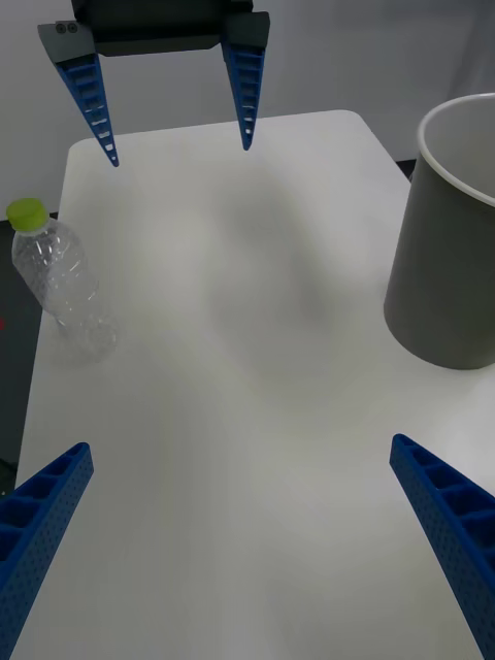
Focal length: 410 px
Measure the straight-line distance from pixel (34, 225) to the plastic bottle at (64, 285).
(1) 6 centimetres (2) 3 centimetres
=> 1
how far is it pixel (240, 613) to pixel (224, 180)
(1) 62 centimetres (2) 42 centimetres
=> 1
What depth does the camera see pixel (34, 225) at?
(1) 60 centimetres (2) 18 centimetres (3) 33 centimetres (4) 110 centimetres
=> 3
distance from camera to the plastic bottle at (64, 285)?
(1) 38 centimetres (2) 60 centimetres
=> 1
Report the depth value at pixel (98, 444).
(1) 343 centimetres (2) 41 centimetres (3) 84 centimetres (4) 169 centimetres
=> 2
